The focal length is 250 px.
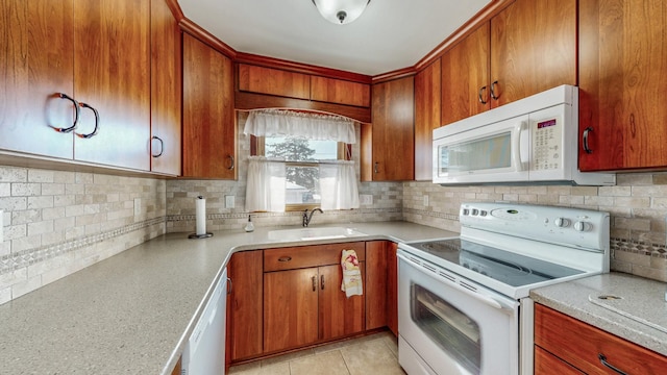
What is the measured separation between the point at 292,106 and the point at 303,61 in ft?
1.24

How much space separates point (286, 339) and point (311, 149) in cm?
165

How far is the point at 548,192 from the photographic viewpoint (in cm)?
143

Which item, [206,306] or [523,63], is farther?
[523,63]

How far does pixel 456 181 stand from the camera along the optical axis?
162cm

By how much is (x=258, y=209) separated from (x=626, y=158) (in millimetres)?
2229

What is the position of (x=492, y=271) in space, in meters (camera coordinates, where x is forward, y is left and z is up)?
(1.18, -0.76, -0.40)

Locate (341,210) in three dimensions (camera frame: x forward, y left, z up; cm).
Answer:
(256, -8, -24)

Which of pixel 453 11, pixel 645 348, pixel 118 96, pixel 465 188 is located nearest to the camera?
pixel 645 348

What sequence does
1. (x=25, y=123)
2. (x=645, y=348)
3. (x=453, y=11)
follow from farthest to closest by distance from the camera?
(x=453, y=11) > (x=645, y=348) > (x=25, y=123)

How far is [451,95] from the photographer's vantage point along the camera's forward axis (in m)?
1.76

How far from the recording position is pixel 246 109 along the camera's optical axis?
201 cm

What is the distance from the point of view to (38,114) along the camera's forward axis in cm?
61

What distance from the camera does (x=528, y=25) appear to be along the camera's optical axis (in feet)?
4.13

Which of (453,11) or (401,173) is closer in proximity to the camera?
(453,11)

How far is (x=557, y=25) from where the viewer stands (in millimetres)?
1135

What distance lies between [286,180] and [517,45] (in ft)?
6.36

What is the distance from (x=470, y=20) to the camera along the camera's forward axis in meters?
1.56

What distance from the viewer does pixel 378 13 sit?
149 centimetres

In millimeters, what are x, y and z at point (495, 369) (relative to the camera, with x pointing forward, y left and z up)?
(1033, -678, -760)

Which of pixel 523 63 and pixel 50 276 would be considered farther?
pixel 523 63

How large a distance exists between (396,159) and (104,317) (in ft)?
6.91

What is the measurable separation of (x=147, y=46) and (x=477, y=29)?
1.85 metres
